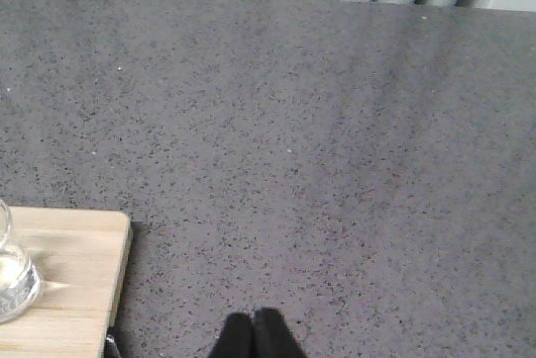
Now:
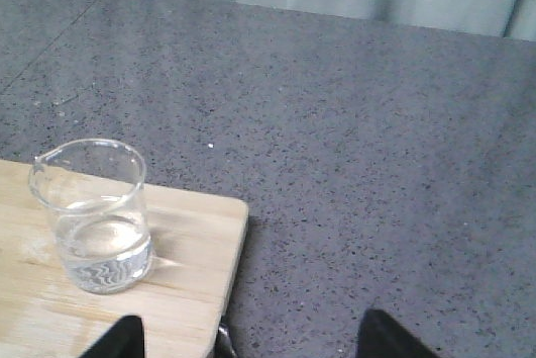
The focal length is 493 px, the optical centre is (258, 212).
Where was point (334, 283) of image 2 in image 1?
[212, 277]
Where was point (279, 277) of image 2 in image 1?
[163, 278]
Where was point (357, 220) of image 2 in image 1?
[233, 213]
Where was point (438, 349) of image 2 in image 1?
[298, 322]
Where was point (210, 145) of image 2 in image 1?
[93, 152]
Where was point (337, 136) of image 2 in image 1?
[215, 128]
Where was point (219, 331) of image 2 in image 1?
[107, 340]
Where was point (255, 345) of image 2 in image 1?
[143, 345]
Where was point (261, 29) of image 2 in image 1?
[139, 15]
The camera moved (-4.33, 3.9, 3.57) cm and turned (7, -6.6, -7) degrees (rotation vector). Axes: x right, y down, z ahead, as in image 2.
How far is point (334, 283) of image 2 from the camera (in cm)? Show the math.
In image 1: (212, 277)
Lens distortion: small
With the camera's turn undone = (212, 277) rotated by (-7, 6.6, 7) degrees = (257, 336)
Parallax in x = 257 − 334 = -77 px
Pixels from centre = 257 − 258 = -1 px
Depth = (focal length × move right − pixels from centre × move ahead) / parallax = (493 × (-4.33) − (-1) × 3.57) / (-77) = (-2134.69 − (-3.57)) / (-77) = -2131.12 / (-77) = 27.7 cm
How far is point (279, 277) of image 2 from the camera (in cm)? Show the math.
In image 1: (163, 278)
Lens distortion: small
With the camera's turn undone = (163, 278) rotated by (-7, 6.6, 7) degrees = (208, 330)
Parallax in x = 208 − 279 = -71 px
Pixels from centre = 208 − 258 = -50 px
Depth = (focal length × move right − pixels from centre × move ahead) / parallax = (493 × (-4.33) − (-50) × 3.57) / (-71) = (-2134.69 − (-178.5)) / (-71) = -1956.19 / (-71) = 27.6 cm
